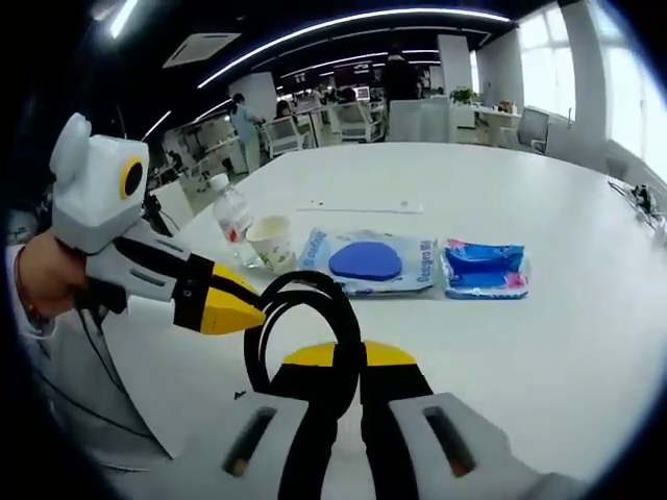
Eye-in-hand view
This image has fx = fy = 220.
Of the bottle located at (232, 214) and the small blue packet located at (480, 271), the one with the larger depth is the bottle.
